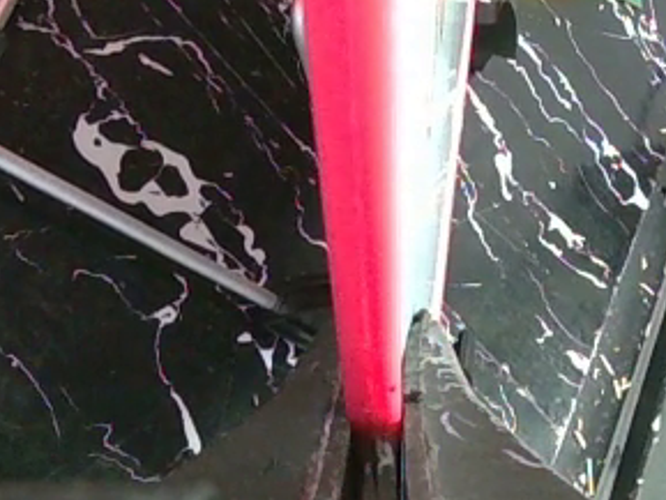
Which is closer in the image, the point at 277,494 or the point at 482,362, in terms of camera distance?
the point at 277,494

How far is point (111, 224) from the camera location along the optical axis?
0.25 meters

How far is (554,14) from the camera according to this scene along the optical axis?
0.42 m

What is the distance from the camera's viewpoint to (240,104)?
29.0cm

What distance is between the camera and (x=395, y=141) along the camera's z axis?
7.2 centimetres

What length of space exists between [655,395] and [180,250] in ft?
0.75

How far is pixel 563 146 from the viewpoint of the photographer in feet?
1.29

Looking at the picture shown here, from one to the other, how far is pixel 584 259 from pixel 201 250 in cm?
18.6

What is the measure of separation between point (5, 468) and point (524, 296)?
0.20 meters

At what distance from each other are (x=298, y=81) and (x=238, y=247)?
0.07 m

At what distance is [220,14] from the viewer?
0.970ft

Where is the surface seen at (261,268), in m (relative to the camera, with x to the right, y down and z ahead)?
(-0.021, 0.005, 0.277)

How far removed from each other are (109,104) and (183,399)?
8.7 cm

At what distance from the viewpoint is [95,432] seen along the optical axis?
23.2cm

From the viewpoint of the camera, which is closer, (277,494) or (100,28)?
(277,494)

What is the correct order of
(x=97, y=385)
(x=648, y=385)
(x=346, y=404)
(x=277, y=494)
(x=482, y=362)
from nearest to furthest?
(x=277, y=494), (x=346, y=404), (x=97, y=385), (x=482, y=362), (x=648, y=385)

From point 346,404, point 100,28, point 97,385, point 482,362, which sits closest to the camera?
point 346,404

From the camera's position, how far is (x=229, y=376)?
0.26 meters

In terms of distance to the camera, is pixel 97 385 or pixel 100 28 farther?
pixel 100 28

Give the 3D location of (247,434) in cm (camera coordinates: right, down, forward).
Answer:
(-0.9, 2.0, 9.7)

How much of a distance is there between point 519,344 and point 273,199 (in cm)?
11.5

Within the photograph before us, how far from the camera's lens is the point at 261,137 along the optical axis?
291 mm

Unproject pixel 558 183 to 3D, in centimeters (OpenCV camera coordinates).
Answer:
(9.8, -2.9, 38.4)
